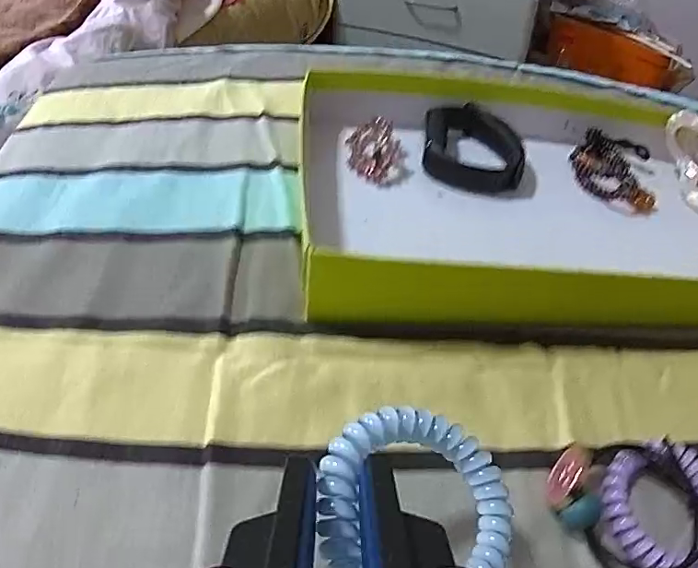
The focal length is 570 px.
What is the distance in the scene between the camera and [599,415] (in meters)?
0.188

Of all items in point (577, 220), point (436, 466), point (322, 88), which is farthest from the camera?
point (322, 88)

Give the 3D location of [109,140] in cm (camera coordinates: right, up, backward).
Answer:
(-13.2, 8.1, -28.8)

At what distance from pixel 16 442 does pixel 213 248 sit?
0.111 meters

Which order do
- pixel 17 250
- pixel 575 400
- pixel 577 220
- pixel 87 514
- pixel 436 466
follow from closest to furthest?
pixel 87 514
pixel 436 466
pixel 575 400
pixel 17 250
pixel 577 220

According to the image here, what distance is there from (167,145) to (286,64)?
121mm

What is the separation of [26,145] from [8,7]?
22.87 inches

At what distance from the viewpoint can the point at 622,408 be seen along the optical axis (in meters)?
0.191

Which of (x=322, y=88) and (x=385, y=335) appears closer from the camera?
(x=385, y=335)

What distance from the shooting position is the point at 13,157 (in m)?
0.275

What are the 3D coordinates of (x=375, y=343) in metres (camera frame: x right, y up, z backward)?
(0.009, -0.021, -0.202)

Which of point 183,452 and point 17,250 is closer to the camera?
point 183,452

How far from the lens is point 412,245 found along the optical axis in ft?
0.780

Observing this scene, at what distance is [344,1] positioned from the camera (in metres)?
1.007

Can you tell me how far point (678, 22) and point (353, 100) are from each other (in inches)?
51.89

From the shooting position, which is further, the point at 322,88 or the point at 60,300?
the point at 322,88

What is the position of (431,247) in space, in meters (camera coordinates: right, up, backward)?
(0.035, 0.016, -0.238)

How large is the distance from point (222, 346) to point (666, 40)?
4.735 feet

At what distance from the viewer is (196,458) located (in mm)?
165

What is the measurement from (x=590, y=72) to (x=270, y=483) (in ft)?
4.042

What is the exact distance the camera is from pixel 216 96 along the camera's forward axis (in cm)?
32.6

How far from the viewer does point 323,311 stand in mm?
201

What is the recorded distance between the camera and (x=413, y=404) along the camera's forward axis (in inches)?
7.32
